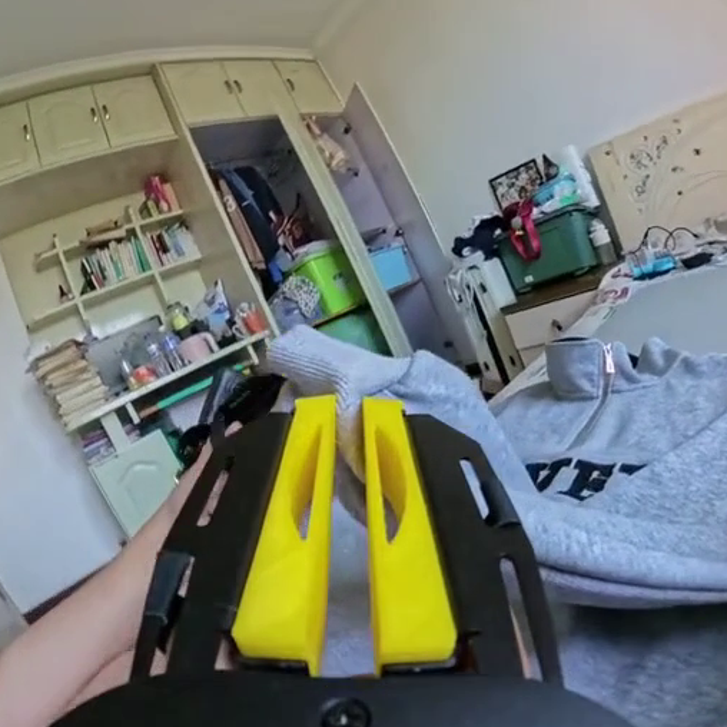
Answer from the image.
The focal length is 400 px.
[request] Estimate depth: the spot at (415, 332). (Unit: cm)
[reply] about 451.1 cm
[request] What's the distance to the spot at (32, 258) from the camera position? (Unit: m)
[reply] about 2.983 m
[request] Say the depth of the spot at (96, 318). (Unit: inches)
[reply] about 125.1 in
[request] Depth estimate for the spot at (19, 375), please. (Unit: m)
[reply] about 2.766 m
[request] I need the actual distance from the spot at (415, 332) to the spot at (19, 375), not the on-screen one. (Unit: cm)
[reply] about 396.5 cm
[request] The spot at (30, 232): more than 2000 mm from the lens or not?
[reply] yes
